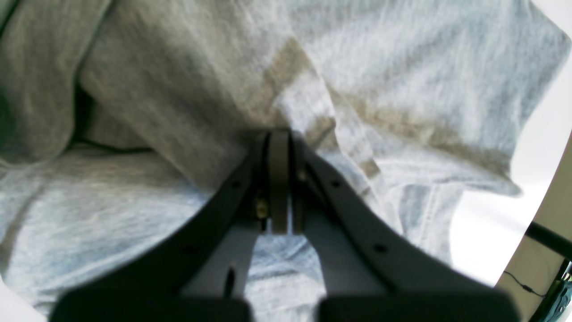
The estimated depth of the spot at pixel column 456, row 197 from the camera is 16.9 cm.
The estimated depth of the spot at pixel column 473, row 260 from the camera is 19.6 cm.
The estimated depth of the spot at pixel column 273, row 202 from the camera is 9.1 cm.
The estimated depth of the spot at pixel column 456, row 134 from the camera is 15.1 cm.
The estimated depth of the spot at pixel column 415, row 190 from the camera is 15.6 cm.
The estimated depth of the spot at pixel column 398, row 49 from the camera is 12.2 cm.
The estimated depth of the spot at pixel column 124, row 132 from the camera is 9.9 cm.
